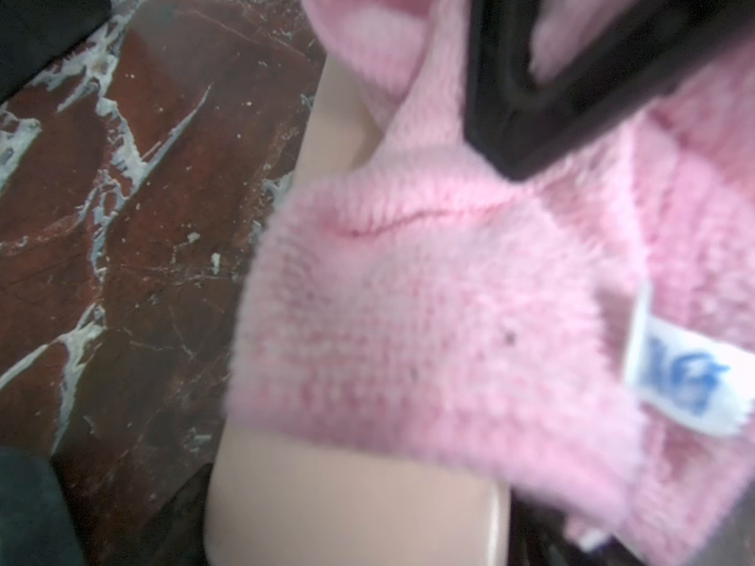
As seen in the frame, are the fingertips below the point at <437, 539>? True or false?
false

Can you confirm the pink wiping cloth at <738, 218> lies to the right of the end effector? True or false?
true

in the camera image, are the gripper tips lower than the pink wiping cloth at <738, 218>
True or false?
true

